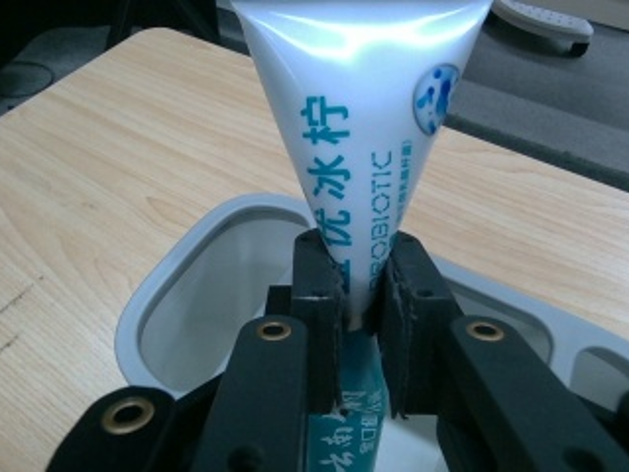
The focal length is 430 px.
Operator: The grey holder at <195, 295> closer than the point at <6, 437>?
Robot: yes
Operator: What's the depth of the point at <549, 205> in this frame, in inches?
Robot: 11.9
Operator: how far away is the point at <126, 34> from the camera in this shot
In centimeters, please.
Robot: 121.4
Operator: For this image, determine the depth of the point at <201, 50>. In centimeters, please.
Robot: 40.4
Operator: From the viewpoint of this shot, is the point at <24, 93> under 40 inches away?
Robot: no
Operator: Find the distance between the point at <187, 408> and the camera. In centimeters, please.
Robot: 6.4
